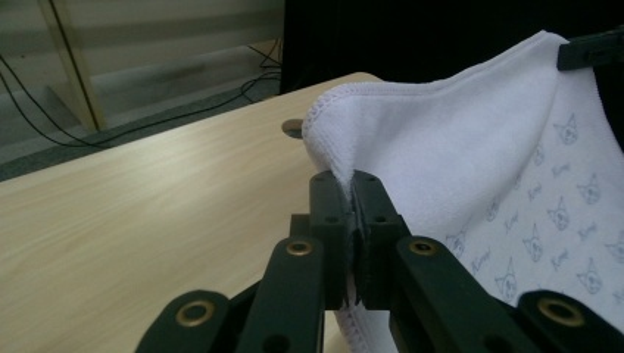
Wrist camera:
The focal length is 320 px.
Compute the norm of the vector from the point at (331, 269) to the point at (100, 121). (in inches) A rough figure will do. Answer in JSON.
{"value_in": 61}
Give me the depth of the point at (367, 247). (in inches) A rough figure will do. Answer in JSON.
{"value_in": 3}
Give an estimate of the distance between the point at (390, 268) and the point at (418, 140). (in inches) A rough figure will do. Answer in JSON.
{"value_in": 4}
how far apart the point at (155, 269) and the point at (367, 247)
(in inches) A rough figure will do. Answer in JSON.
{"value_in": 10}
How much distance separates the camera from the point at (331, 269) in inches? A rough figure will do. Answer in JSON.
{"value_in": 3}
